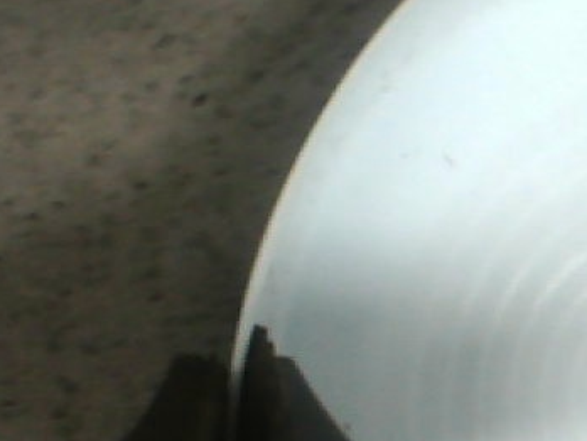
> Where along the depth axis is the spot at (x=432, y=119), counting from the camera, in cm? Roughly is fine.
15
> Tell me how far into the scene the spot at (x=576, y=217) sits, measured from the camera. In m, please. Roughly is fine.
0.16
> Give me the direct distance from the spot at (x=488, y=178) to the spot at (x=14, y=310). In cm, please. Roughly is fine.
9
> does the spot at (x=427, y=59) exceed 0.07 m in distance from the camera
yes
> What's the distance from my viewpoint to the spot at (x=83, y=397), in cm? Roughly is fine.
15
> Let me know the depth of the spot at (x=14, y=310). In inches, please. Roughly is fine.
6
